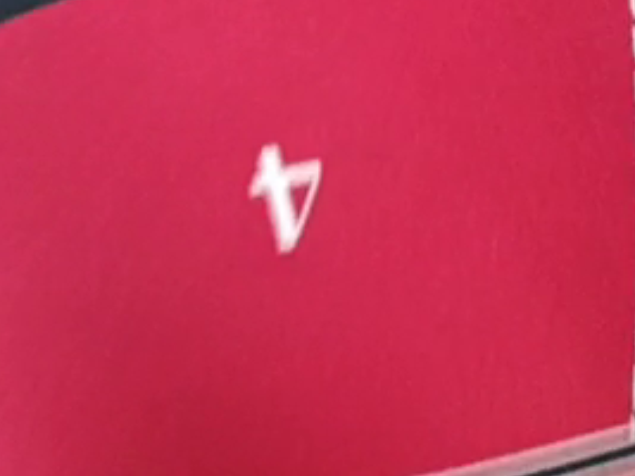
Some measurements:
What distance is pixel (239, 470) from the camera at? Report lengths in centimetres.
Roughly 10.5 cm.
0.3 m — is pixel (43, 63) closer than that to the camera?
yes
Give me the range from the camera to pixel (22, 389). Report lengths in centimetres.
About 10.1 cm from the camera.
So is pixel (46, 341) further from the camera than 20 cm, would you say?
no
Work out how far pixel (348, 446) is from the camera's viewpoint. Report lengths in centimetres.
It's 10.8 cm away.
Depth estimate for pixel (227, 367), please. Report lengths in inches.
Approximately 4.2 in.
